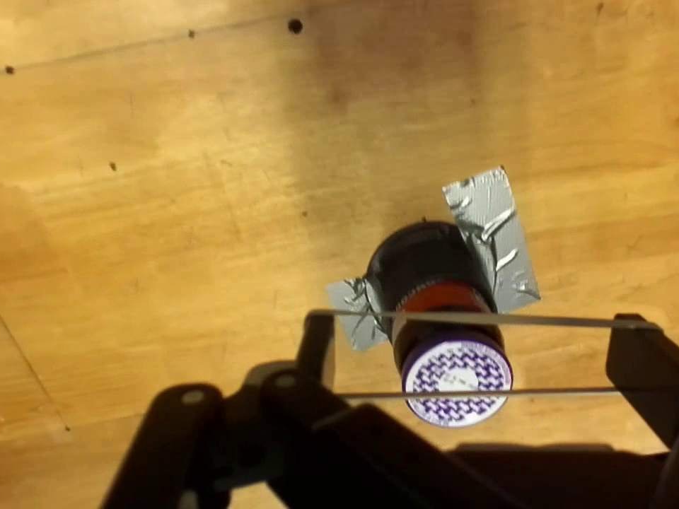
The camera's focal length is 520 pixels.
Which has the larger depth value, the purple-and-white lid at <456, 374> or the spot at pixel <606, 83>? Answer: spot at pixel <606, 83>
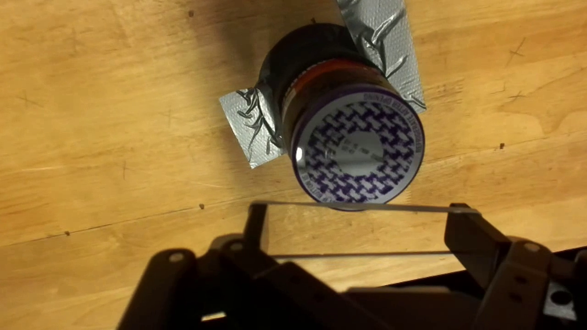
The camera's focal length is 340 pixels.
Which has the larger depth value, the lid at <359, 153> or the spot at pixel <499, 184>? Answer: spot at pixel <499, 184>
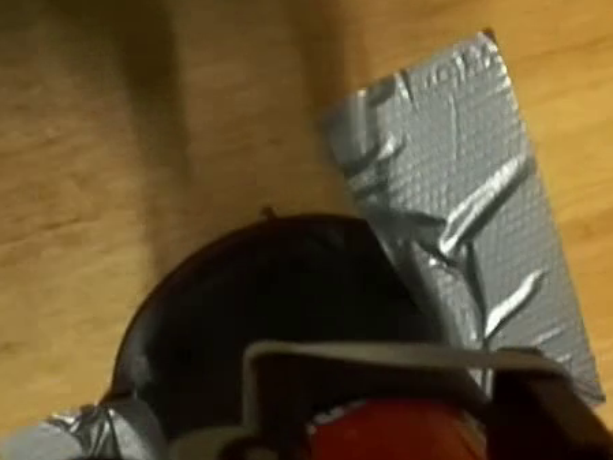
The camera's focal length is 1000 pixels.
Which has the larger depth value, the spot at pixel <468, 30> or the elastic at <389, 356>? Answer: spot at pixel <468, 30>
